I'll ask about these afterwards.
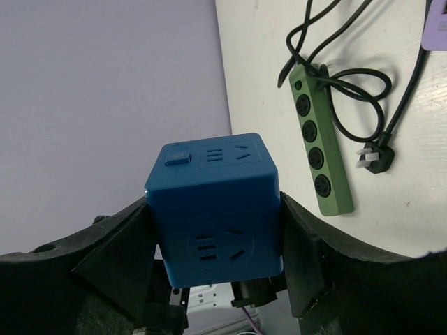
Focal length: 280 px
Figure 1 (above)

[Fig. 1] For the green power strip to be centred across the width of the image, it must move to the left.
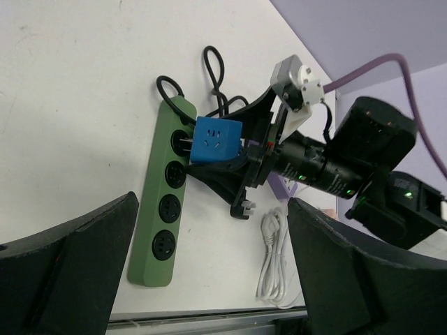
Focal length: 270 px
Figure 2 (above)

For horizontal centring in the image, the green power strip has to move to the right.
